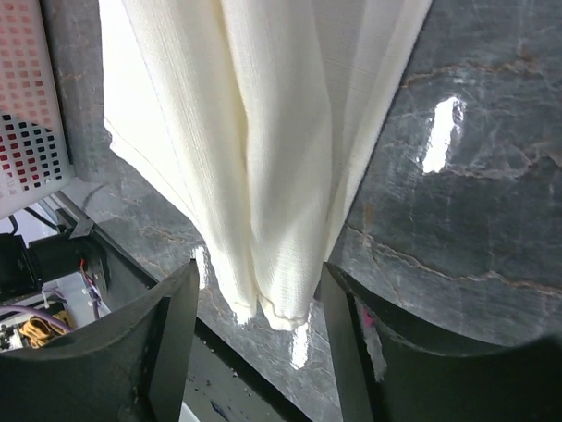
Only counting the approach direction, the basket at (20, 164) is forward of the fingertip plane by 0.239 m.
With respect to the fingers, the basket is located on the left.
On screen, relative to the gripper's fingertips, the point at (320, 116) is higher.
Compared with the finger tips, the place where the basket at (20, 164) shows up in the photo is higher.
